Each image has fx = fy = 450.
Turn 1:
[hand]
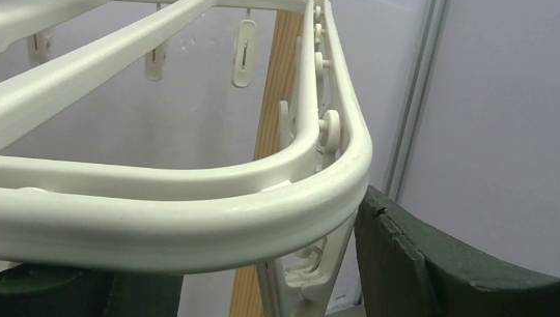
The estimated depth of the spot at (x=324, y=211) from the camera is 8.7 cm.
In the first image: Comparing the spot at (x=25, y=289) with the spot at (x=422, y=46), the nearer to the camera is the spot at (x=25, y=289).
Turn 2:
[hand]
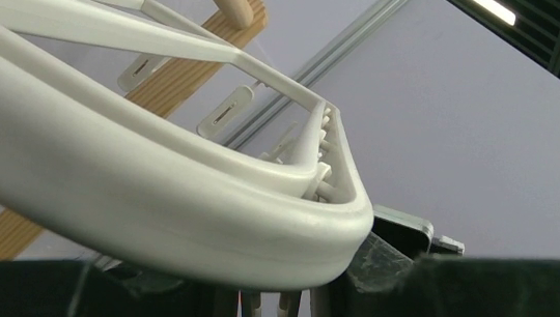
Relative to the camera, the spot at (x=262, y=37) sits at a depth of 80.6 cm.
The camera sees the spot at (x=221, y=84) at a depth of 70.0 cm.
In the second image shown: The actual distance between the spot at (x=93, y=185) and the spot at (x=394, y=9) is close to 98.5 cm.
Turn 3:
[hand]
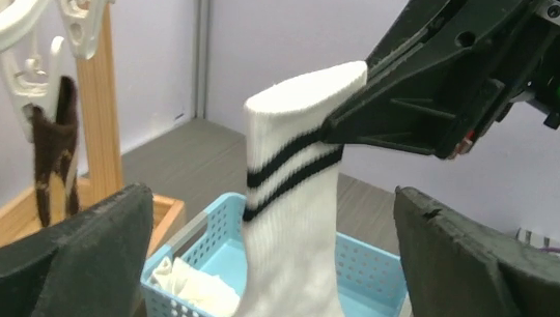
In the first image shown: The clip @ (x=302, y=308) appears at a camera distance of 13.3 cm.
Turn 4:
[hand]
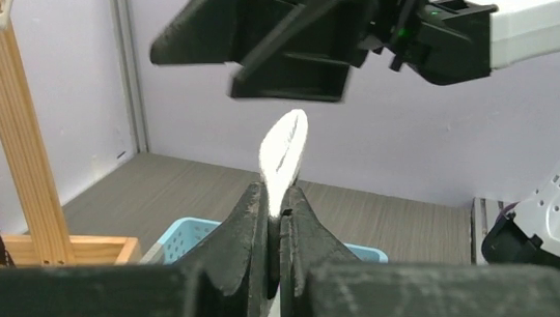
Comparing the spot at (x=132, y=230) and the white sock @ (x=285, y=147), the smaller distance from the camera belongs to the white sock @ (x=285, y=147).
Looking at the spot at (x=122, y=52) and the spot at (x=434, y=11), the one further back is the spot at (x=122, y=52).
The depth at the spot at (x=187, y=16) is 26.1 cm.
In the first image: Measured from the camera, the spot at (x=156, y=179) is 8.0 cm away.
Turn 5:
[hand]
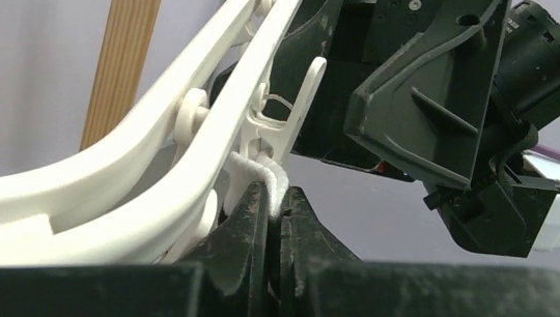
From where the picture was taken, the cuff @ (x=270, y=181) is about 14.1 cm away.
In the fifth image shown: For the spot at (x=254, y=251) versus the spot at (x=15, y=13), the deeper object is the spot at (x=15, y=13).
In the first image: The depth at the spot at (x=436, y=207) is 81.1 cm.
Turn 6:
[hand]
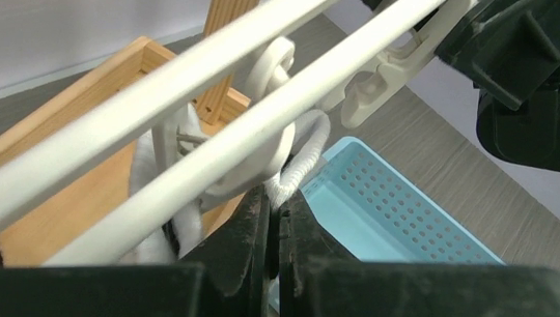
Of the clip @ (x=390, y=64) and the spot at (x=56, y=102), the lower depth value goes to the clip @ (x=390, y=64).
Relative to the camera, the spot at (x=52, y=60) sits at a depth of 56.6 cm.
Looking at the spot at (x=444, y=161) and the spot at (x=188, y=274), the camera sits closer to the spot at (x=188, y=274).
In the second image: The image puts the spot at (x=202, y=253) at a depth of 7.0 cm.
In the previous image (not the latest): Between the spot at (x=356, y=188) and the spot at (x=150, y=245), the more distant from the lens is the spot at (x=356, y=188).
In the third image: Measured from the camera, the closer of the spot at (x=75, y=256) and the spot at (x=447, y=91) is the spot at (x=75, y=256).
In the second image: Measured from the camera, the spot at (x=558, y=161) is 73.1 cm away.
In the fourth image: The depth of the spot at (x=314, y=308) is 3.5 cm.
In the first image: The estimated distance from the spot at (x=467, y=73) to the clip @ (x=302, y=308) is 73.4 cm.
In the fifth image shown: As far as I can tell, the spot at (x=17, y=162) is 66.7 cm from the camera.
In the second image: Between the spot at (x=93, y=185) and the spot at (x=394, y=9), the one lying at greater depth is the spot at (x=394, y=9).
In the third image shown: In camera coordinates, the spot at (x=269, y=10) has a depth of 89.1 cm.
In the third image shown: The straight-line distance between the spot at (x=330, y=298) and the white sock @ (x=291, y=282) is 3.6 cm.
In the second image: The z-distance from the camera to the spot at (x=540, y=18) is 272.9 cm.
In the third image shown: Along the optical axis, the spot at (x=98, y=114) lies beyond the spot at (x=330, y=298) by 36.2 cm.
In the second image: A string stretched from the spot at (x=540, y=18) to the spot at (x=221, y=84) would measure 276.3 cm.
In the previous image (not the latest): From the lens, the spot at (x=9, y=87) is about 58.8 cm away.
